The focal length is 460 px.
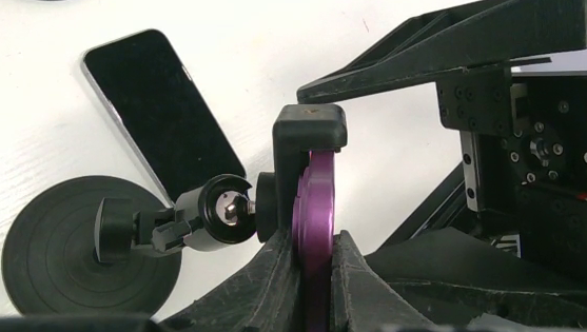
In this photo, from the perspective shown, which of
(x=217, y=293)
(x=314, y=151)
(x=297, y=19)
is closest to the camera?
(x=217, y=293)

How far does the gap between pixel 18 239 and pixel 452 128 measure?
276 millimetres

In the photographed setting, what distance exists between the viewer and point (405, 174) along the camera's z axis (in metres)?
0.528

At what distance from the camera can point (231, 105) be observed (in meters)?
0.418

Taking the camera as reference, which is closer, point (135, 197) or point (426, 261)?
point (426, 261)

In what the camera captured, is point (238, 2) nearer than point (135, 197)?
No

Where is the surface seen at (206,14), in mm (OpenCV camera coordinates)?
(-77, -136, 423)

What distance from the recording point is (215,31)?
0.425 meters

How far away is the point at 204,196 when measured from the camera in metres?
0.242

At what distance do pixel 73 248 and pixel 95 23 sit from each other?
17.2cm

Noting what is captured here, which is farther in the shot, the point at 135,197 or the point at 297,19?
the point at 297,19

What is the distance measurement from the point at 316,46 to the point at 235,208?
0.291m

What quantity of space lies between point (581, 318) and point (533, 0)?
0.398 ft

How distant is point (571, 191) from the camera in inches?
7.08

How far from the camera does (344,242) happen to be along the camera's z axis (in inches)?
4.85

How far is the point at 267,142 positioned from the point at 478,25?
278mm

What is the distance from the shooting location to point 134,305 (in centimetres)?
33.0

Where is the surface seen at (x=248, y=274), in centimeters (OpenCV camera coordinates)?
(-1.0, 2.4, 10.2)

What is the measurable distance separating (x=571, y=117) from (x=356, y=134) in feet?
1.054

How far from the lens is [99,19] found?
370 millimetres

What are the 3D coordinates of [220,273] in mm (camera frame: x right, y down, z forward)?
(-59, 89, 380)

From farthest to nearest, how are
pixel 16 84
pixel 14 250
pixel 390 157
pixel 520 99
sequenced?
1. pixel 390 157
2. pixel 16 84
3. pixel 14 250
4. pixel 520 99

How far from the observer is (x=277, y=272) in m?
0.102
